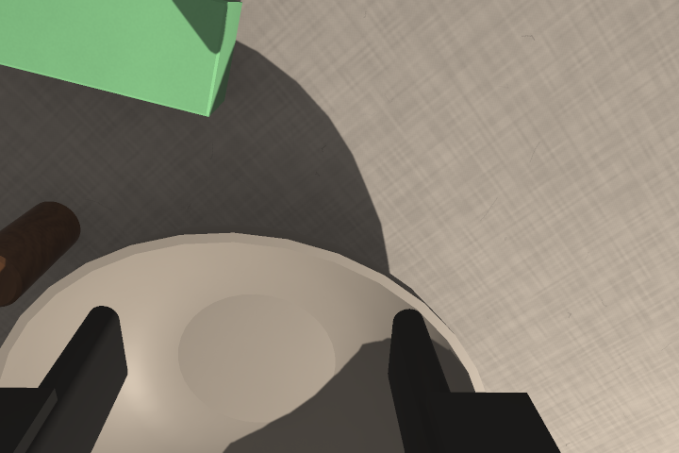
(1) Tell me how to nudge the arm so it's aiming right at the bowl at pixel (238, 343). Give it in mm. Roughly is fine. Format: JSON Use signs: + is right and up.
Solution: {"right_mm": -19, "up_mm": -68}
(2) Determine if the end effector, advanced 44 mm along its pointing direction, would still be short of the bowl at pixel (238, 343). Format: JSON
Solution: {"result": true}
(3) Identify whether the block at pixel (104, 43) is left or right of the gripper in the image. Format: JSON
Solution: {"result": "left"}
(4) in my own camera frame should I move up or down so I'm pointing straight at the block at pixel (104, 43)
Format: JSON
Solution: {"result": "up"}
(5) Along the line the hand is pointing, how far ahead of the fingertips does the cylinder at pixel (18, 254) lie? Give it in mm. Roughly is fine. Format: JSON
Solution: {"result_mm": 56}
